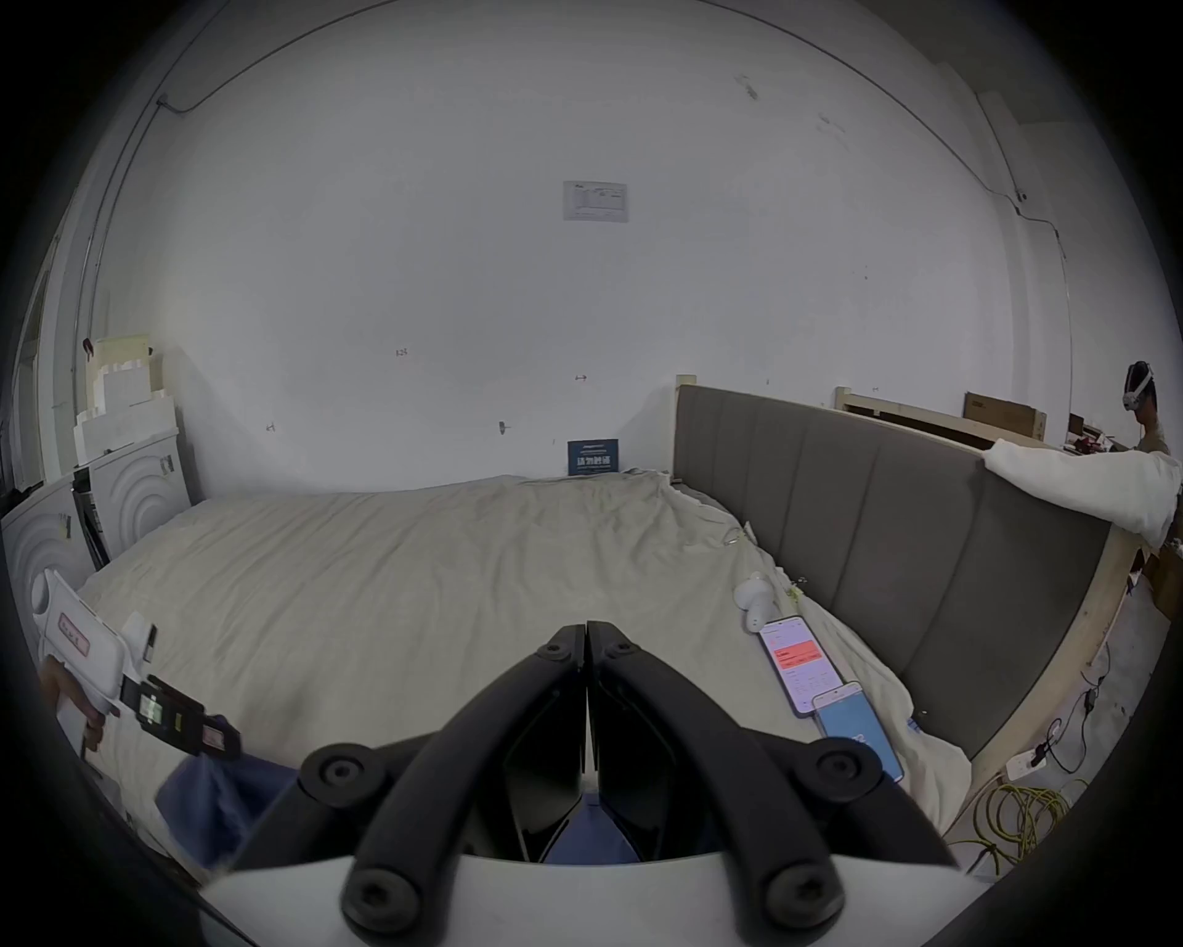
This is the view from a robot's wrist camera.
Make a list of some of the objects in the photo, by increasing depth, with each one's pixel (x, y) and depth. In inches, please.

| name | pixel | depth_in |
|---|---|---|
| smartphone | [845, 711] | 10.7 |
| smartphone | [804, 671] | 13.8 |
| white cloth | [308, 623] | 16.6 |
| white plastic device | [755, 595] | 18.7 |
| dark blue sign | [585, 457] | 47.8 |

